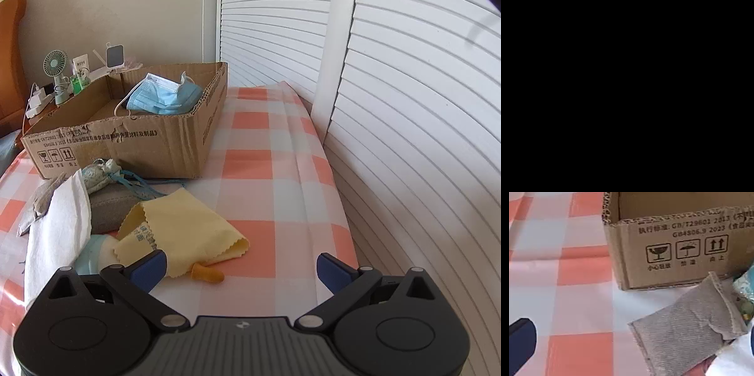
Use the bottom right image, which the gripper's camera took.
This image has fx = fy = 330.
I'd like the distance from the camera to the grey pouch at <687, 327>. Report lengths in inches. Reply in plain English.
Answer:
From the viewpoint of this photo, the grey pouch at <687, 327> is 9.5 inches away.
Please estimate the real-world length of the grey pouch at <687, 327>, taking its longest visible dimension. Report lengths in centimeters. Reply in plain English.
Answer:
Based on the photo, the length of the grey pouch at <687, 327> is estimated at 8.4 centimeters.
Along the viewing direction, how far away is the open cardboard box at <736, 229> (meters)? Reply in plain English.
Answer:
The distance from the camera to the open cardboard box at <736, 229> is 0.266 meters.
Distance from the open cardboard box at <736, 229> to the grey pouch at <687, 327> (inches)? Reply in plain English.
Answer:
The direct distance between the grey pouch at <687, 327> and the open cardboard box at <736, 229> works out to 3.5 inches.
